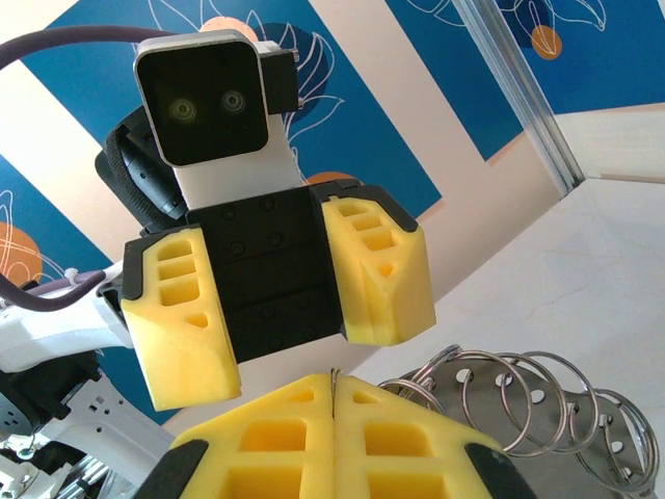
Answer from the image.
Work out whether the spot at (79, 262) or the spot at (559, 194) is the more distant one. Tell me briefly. The spot at (559, 194), by depth.
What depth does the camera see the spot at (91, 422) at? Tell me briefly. Its depth is about 42.0cm.
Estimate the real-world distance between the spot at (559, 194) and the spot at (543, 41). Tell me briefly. Looks like 31.4cm.
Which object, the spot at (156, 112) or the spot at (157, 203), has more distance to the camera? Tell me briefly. The spot at (157, 203).
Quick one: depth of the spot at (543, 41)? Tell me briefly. Maybe 65.5cm.
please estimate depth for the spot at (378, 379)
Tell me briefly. Roughly 69.0cm.
